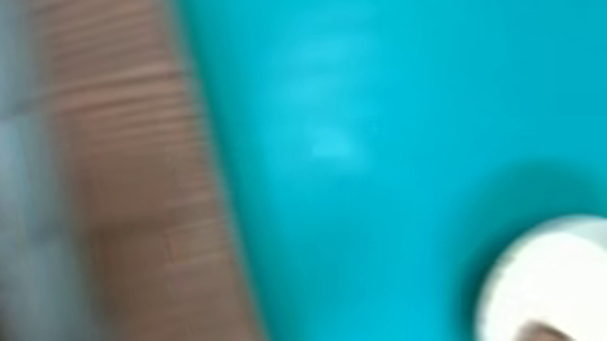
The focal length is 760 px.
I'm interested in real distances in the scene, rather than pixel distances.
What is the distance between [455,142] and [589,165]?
8.6 centimetres

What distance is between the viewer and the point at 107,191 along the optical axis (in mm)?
407

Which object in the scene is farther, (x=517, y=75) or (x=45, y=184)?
(x=517, y=75)

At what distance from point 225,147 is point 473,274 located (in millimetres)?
154

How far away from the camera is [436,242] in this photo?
422 mm

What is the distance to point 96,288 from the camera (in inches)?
15.96

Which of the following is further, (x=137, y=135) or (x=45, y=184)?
(x=137, y=135)

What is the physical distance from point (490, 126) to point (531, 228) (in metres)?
0.065

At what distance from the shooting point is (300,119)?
413mm

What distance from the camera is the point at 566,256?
0.415 metres

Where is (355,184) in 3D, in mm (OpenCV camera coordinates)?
(30, 8, 417)

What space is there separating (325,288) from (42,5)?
0.196 meters

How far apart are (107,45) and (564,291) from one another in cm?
27.6

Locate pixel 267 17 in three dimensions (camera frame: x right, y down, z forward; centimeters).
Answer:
(-1.6, -7.9, 41.2)

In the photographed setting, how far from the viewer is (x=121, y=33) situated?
1.336ft

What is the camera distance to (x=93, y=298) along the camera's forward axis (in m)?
0.406

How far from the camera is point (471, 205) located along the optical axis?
42.4cm

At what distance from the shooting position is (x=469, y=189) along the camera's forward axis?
0.424 meters

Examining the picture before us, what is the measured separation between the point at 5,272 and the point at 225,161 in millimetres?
121

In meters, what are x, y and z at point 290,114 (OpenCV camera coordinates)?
(-0.005, -0.029, 0.412)
